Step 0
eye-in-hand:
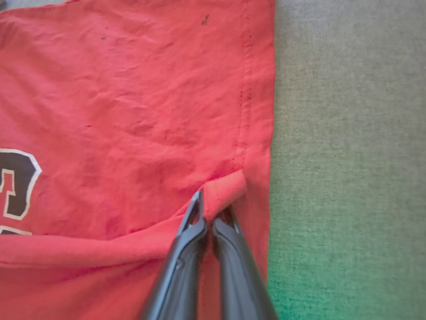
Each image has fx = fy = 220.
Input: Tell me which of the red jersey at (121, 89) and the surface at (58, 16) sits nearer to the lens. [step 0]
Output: The red jersey at (121, 89).
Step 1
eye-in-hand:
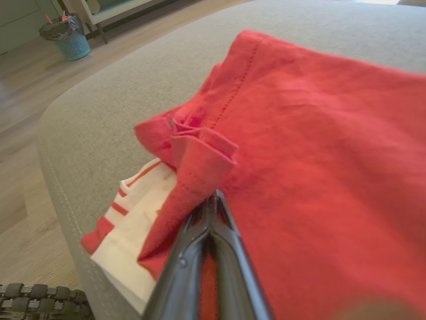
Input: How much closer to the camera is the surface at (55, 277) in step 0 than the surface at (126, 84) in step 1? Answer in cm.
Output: 16.5 cm.
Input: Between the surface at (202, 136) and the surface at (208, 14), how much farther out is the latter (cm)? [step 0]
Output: Around 3.0 cm.
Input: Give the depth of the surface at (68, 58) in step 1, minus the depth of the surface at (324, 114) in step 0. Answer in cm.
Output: 149.3 cm.
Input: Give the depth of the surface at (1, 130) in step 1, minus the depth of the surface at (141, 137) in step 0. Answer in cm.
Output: 100.2 cm.
